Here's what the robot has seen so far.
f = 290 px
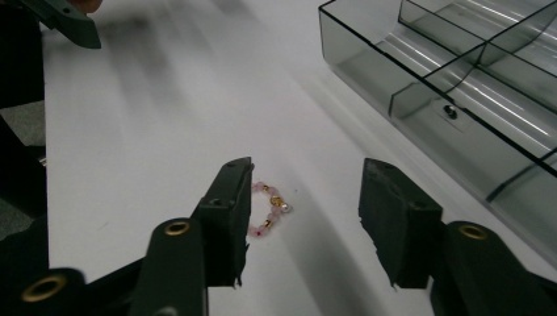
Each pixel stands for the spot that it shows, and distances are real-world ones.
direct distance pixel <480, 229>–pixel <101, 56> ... 30.3 cm
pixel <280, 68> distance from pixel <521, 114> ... 14.3 cm
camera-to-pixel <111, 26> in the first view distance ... 28.6 cm
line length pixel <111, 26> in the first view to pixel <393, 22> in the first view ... 26.7 cm
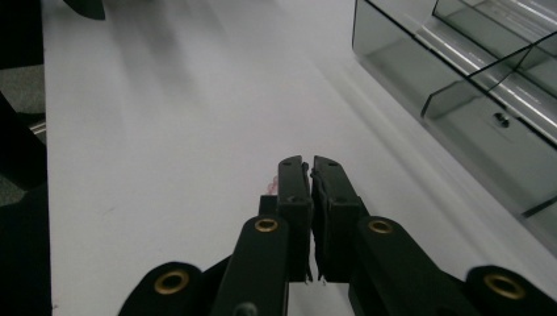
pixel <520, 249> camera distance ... 11.7 cm
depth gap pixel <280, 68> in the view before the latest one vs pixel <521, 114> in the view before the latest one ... 5.9 cm
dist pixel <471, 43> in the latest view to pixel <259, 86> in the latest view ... 12.9 cm
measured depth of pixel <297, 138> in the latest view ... 15.8 cm
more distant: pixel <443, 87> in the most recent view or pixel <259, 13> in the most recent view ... pixel <259, 13> in the most recent view
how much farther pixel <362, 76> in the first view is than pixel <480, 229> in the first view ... 9.1 cm
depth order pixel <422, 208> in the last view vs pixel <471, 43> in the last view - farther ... pixel <471, 43> in the last view
